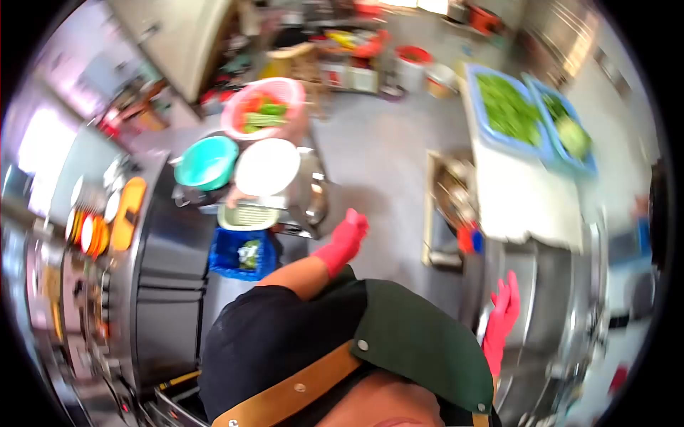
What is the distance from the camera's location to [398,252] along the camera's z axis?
1.385 meters

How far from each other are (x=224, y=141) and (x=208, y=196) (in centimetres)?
21.7

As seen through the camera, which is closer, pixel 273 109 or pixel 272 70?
pixel 273 109

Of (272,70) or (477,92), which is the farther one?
(272,70)

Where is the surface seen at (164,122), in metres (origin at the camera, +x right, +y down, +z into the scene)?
(-2.359, -1.304, 2.172)

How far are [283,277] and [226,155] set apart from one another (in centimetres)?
51.3

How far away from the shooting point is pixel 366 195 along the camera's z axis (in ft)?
5.127

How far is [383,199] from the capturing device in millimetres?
1521

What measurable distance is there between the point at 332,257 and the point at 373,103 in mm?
1619

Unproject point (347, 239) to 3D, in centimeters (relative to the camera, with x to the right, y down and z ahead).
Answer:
(3.3, 5.6, 51.3)

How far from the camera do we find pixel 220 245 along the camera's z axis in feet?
3.616

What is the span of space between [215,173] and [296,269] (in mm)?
496

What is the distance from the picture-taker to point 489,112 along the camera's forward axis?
524 millimetres

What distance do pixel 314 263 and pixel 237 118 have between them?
683 millimetres

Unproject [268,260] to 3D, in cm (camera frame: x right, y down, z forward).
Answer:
(-34.4, 24.1, 111.6)

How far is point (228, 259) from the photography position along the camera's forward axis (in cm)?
115.5

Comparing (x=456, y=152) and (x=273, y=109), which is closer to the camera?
(x=273, y=109)

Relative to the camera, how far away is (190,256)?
98.6cm

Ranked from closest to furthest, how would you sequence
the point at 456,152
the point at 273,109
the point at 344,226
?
the point at 344,226, the point at 273,109, the point at 456,152

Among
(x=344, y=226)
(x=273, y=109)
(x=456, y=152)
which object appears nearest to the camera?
(x=344, y=226)

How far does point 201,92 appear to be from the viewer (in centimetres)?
160.2

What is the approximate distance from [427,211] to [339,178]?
0.686 metres

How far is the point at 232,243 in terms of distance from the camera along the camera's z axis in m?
1.220
